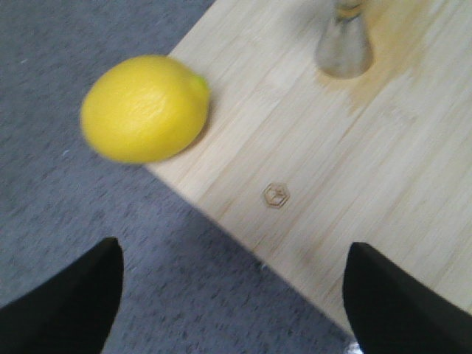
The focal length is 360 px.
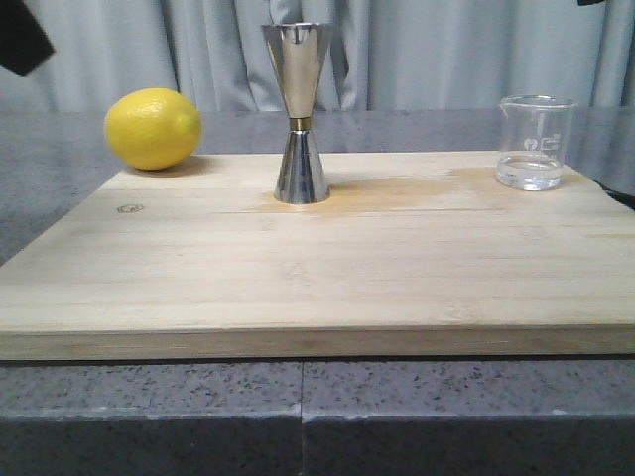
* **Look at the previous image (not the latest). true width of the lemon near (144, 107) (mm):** 78
